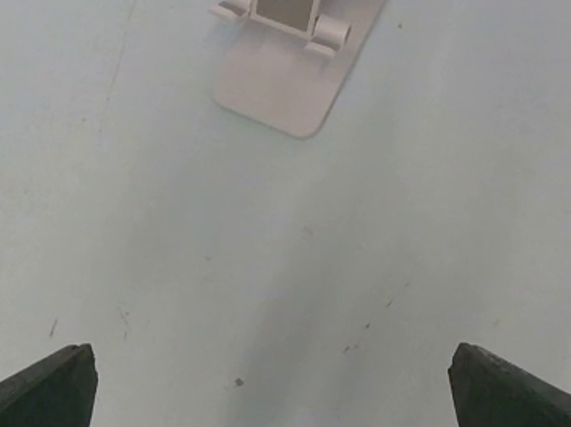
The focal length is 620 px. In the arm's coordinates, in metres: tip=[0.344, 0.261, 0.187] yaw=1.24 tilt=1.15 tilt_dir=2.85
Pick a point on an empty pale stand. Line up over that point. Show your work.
Empty pale stand: pixel (293, 2)
Spot straight below the gripper: (311, 409)
Offset right in the picture: about 0.000 m
Offset up in the picture: about 0.187 m
Picture right, in the arm's axes = (cos(yaw), sin(yaw)) = (cos(1.24), sin(1.24)) = (0.325, 0.946)
Picture up, in the arm's axes = (-sin(yaw), cos(yaw)) = (-0.946, 0.325)
Move = offset right * picture right + offset up * picture up = 0.000 * (0.325, 0.946) + 0.187 * (-0.946, 0.325) = (-0.177, 0.061) m
Target = tip + move = (0.344, 0.261) + (-0.177, 0.061) = (0.167, 0.322) m
Length of the move = sqrt((-0.177)^2 + 0.061^2) = 0.187 m
Lined up before the move (within 0.02 m)? 0.187 >= 0.02, so no
